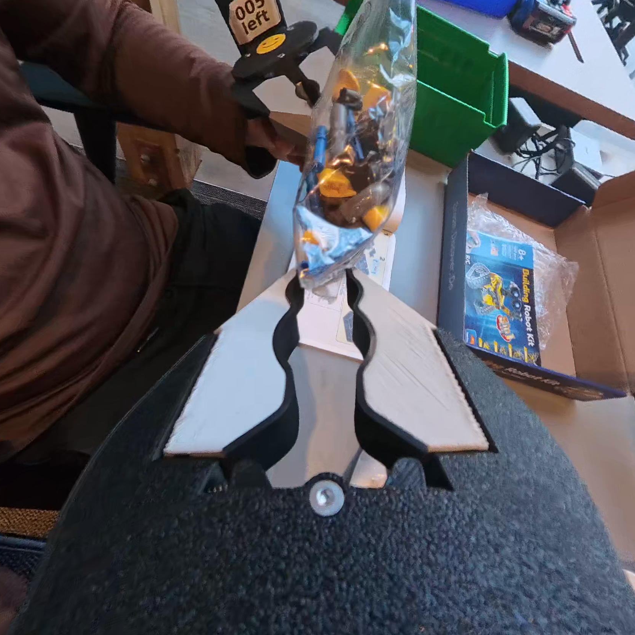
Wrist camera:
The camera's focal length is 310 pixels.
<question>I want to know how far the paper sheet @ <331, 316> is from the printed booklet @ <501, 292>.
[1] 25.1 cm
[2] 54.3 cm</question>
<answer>1</answer>
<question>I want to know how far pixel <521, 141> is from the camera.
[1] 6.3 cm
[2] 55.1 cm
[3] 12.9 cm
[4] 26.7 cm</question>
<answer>2</answer>
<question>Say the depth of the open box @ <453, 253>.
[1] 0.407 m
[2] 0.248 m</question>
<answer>1</answer>
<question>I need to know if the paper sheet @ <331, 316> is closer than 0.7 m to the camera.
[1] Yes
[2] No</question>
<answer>1</answer>
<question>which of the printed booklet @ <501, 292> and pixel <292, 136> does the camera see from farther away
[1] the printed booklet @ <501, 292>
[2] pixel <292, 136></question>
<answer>1</answer>
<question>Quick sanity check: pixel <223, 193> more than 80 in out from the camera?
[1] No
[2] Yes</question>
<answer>1</answer>
